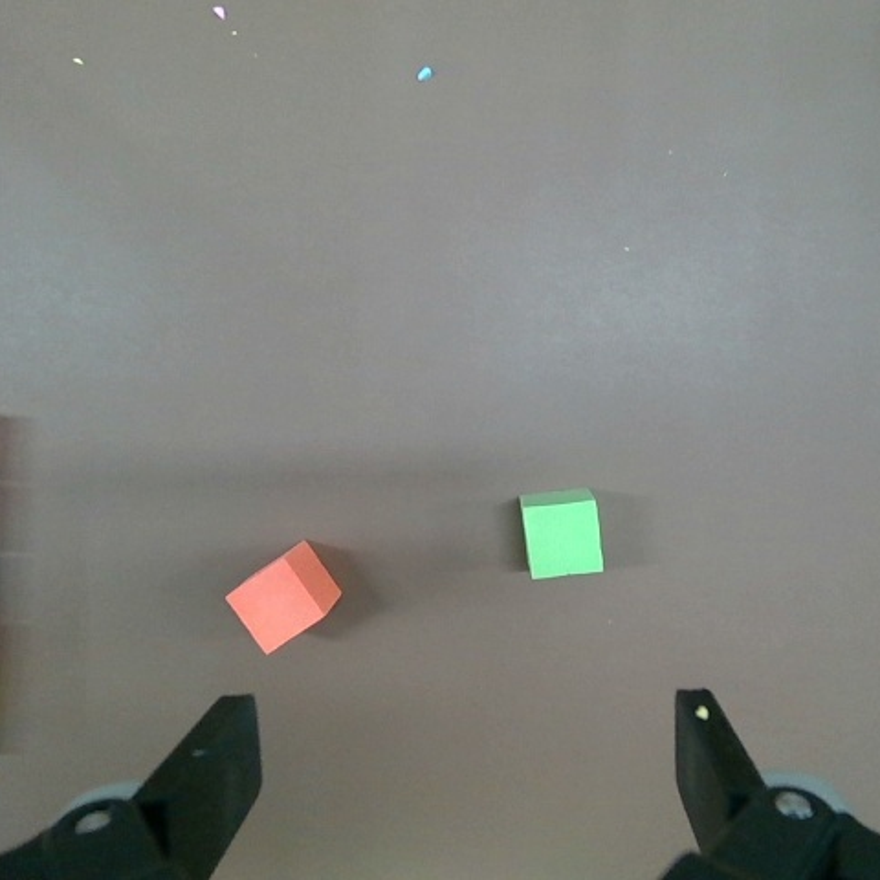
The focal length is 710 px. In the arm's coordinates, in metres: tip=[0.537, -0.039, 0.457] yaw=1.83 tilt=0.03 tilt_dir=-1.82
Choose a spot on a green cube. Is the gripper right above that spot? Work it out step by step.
Green cube: pixel (561, 536)
Where the gripper would land: (513, 458)
Gap right in the image ≈ 0.038 m
Gap up in the image ≈ -0.055 m
Image right, in the arm's axes = (cos(yaw), sin(yaw)) = (cos(1.83), sin(1.83)) = (-0.256, 0.967)
Image up, in the arm's axes = (-sin(yaw), cos(yaw)) = (-0.967, -0.256)
Move = gap right × image right + gap up × image up = 0.038 × (-0.256, 0.967) + (-0.055) × (-0.967, -0.256) = (0.043, 0.051) m
New position = tip + move = (0.537, -0.039) + (0.043, 0.051) = (0.580, 0.012) m
Length of the move = √(0.043² + 0.051²) = 0.067 m
Lined up (within 0.02 m)? 0.067 ≥ 0.02, so no
